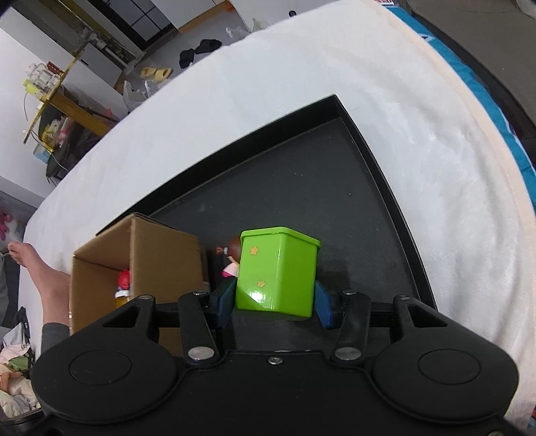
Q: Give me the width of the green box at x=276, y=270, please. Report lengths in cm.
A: About 4.0 cm
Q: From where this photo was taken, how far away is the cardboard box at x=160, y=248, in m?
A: About 0.179 m
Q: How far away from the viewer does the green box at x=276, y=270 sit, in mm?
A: About 120 mm
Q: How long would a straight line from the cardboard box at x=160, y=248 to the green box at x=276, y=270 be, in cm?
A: About 10.7 cm
